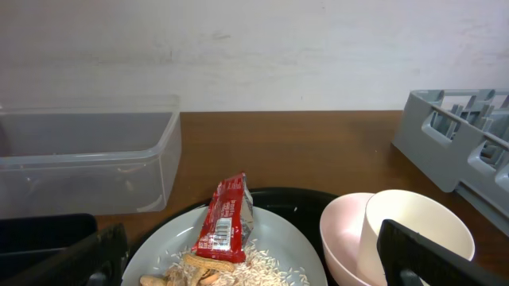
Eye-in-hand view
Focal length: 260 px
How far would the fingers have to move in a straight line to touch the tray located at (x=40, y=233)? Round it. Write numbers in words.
thirty centimetres
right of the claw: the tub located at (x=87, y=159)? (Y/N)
N
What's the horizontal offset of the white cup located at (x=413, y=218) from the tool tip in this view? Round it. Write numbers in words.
right sixteen centimetres
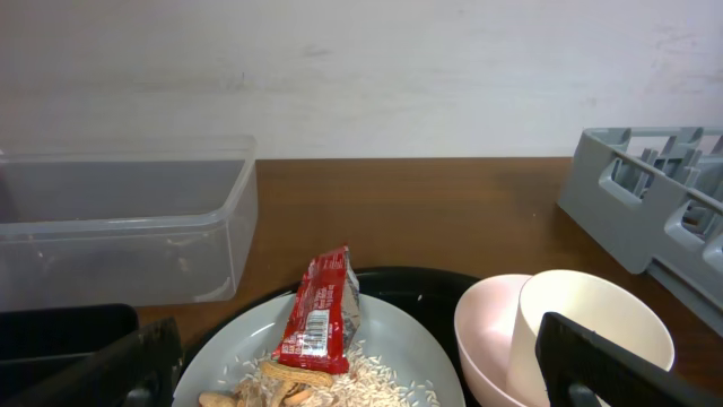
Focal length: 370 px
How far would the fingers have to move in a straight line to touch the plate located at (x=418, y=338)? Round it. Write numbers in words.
twenty centimetres
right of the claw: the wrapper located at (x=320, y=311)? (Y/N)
N
